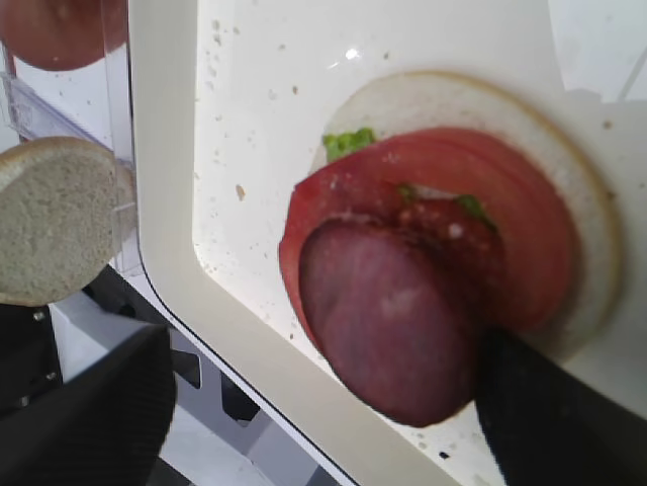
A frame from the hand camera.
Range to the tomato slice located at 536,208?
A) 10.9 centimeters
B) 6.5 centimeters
A) 10.9 centimeters
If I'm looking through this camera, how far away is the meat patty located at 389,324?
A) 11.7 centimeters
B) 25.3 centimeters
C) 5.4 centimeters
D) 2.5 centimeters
A) 11.7 centimeters
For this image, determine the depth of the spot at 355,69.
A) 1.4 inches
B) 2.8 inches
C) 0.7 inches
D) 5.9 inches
D) 5.9 inches
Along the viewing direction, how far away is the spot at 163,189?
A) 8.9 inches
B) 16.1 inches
A) 8.9 inches
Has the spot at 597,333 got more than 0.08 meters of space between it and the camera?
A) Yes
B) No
A) Yes
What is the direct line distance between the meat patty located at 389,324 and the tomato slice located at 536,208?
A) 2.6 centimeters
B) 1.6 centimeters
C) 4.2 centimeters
C) 4.2 centimeters
